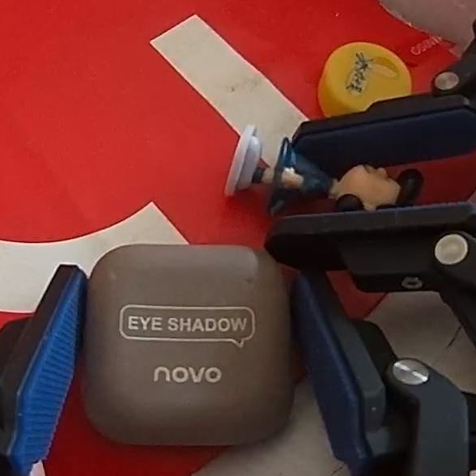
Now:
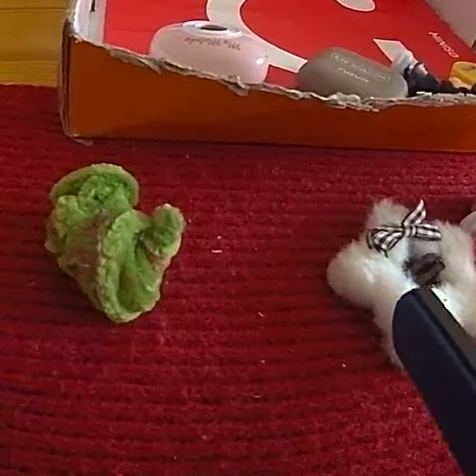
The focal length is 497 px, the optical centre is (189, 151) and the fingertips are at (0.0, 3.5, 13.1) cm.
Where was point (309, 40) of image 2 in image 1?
[44, 161]
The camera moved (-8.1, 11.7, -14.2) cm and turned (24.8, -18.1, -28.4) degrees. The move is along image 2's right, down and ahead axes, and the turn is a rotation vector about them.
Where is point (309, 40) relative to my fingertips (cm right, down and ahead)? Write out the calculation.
Same point in image 1: (44, 161)
Lens distortion: small
Without the rotation = (44, 161) rotated by (-24.8, 18.1, 28.4) degrees = (154, 342)
Disparity in y = 342 − 40 = 302 px
Pixels from centre = 342 − 151 = 191 px
Depth = (focal length × move down − pixels from centre × move ahead) / disparity = (497 × 11.7 − 191 × (-14.2)) / 302 = (5814.9 − (-2712.2)) / 302 = 8527.1 / 302 = 28.2 cm
Right of the camera ≈ 7.1 cm
Down from the camera ≈ -6.6 cm
Offset = (right, down, depth) − fingertips = (7.1, -6.6, 28.2) − (0.0, 3.5, 13.1) = (7.1, -10.1, 15.1) cm
Between the fingers? no
